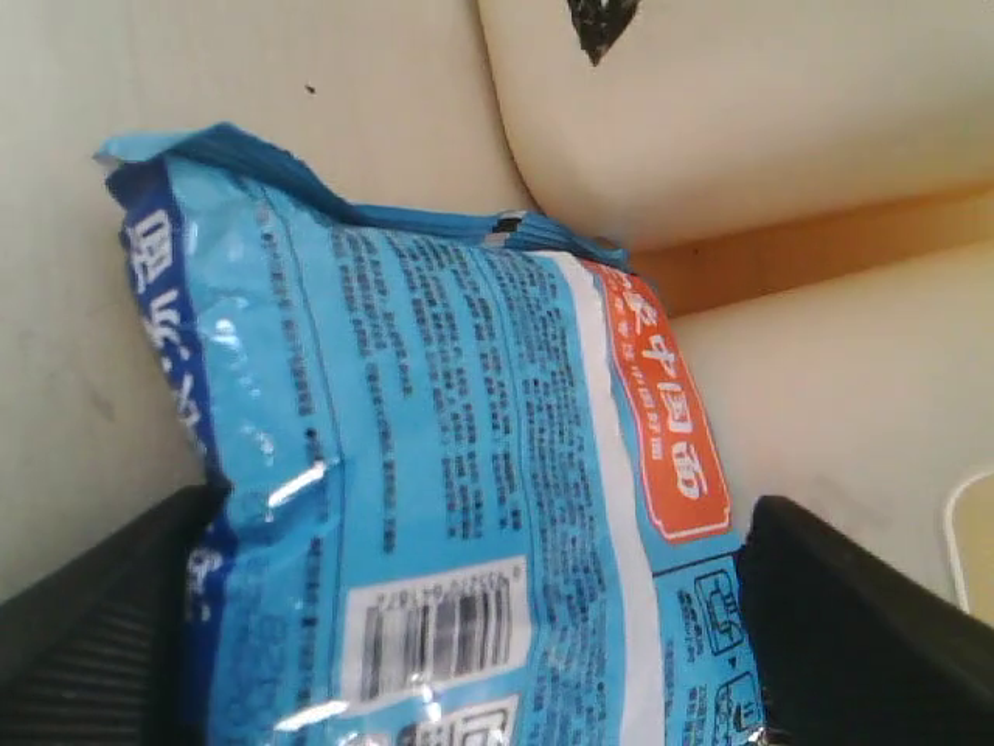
Question: how much to nudge the hand left or right for the packet at [468, 451]
Answer: 0.004 m to the left or so.

Question: How far forward until the jaws are level with the packet at [468, 451]?
Answer: Still 0.006 m.

Question: As viewed from the wrist camera, by how much is the packet at [468, 451] above or below the gripper's line?
Answer: Move 0.013 m up.

